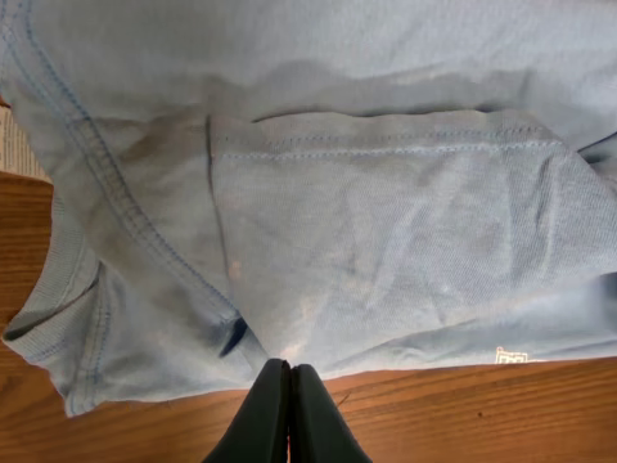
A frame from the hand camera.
[request] Need depth of the surface at (230, 386) from the camera. Measure in centimetres. Just the number.
[reply] 22.0
[request] As seen in the photo, which lies farther from the camera: the surface at (287, 129) or the surface at (393, 432)?
[reply] surface at (393, 432)
[request] Out of the surface at (400, 84) and the surface at (332, 422), which one is the farther away?
[reply] surface at (400, 84)
[request] What's the camera depth reading for the surface at (223, 350)? Measure in centimetres. Just the number.
[reply] 20.1
